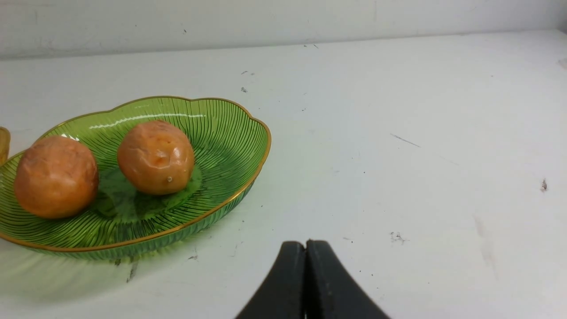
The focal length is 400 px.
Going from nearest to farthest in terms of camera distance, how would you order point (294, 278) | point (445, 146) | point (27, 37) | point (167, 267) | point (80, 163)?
1. point (294, 278)
2. point (167, 267)
3. point (80, 163)
4. point (445, 146)
5. point (27, 37)

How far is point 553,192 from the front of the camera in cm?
36.5

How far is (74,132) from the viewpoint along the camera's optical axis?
0.437 meters

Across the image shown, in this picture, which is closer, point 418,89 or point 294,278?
point 294,278

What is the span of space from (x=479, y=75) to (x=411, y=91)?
0.384ft

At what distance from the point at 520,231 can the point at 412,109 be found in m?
0.225

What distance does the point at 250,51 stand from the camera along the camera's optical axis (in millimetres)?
731

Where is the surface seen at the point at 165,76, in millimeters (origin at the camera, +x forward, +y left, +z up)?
(643, 201, 143)

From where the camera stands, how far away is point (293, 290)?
0.087m

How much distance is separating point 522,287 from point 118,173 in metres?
0.376

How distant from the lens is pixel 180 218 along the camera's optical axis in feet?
1.176

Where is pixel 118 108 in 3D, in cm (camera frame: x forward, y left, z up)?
(46.7, 20.1, 6.8)

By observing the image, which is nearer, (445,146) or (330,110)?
(445,146)

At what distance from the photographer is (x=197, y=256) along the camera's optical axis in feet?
1.057

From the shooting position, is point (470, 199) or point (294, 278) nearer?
point (294, 278)

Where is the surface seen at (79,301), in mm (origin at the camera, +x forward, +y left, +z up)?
(293, 154, -98)

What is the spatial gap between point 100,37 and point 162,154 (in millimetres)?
529

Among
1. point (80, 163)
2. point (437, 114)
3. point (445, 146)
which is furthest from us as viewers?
point (437, 114)

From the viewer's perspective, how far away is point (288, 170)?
0.416 meters

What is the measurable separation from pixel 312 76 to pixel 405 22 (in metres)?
0.249

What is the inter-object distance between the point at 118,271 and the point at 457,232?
0.890 ft

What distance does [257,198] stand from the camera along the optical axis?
14.96 inches

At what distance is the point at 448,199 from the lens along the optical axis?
1.195 ft
